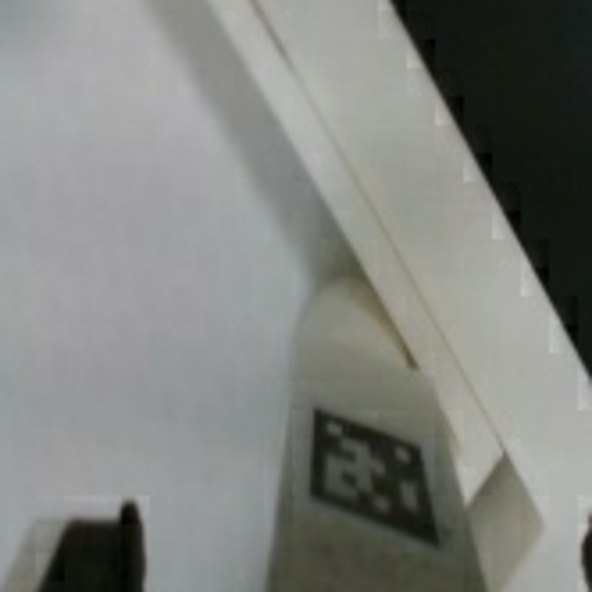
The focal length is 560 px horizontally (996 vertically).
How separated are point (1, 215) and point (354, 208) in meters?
0.10

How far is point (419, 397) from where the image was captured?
12.1 centimetres

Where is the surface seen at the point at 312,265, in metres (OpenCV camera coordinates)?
(0.004, -0.005, 0.153)

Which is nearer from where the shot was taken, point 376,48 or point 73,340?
point 376,48

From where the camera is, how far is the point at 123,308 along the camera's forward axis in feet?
0.52

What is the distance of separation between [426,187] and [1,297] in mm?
116

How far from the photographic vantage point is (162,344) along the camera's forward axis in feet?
0.52

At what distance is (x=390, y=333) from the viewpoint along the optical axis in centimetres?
13.7

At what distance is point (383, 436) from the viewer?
10.6cm

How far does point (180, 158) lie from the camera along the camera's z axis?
5.95 inches

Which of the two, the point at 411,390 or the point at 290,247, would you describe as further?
the point at 290,247

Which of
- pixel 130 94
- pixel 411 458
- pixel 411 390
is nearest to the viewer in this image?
pixel 411 458

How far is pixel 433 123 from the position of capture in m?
0.12

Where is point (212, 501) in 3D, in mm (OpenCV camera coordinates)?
(-24, 33, 165)

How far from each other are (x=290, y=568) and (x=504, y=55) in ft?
0.34

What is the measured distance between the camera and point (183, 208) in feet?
0.50

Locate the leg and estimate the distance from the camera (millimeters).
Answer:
(379,458), 100 millimeters

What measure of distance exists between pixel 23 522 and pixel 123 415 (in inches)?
1.40
